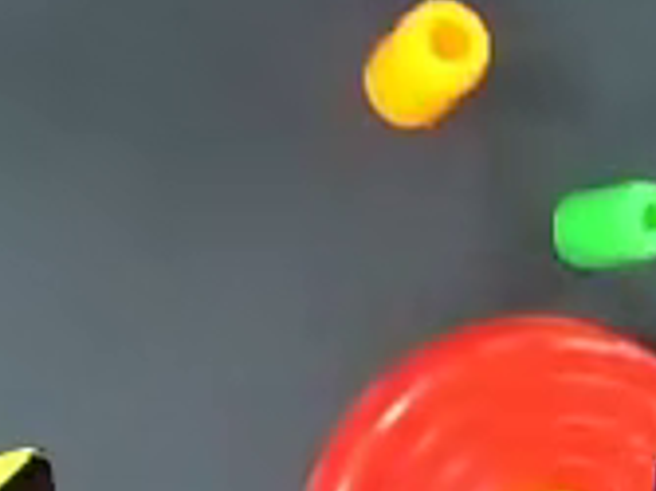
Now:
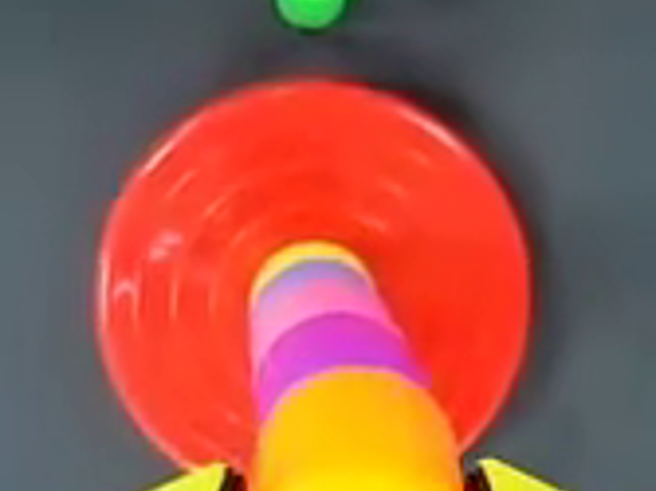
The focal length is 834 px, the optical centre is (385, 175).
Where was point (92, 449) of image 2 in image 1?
out of view
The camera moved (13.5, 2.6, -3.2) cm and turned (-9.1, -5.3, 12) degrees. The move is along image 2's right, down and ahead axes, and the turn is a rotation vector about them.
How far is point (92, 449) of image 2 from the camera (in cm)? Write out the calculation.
Match in image 1: out of view, so can't triangulate
Depth ≈ 32.5 cm
